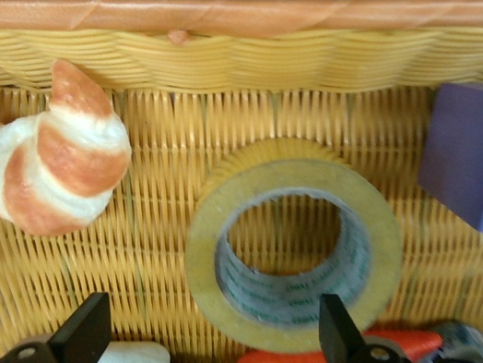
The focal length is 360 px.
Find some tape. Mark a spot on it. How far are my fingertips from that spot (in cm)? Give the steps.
Where the fingertips would meet: at (214, 314), depth ≈ 16.4 cm
Tape: at (267, 311), depth ≈ 20.5 cm
Forward = object depth - fingertip depth = 20.5 - 16.4 = 4.1 cm
Right of the fingertips ≈ 2.8 cm
Down from the fingertips ≈ 1.4 cm
Straight-line distance = √(forward² + right² + down²) = √(4.1² + 2.8² + 1.4²) = 5.2 cm
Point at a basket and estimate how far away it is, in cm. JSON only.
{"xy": [204, 78], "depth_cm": 18.5}
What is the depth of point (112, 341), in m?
0.26
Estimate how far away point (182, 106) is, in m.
0.21
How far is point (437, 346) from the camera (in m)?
0.23
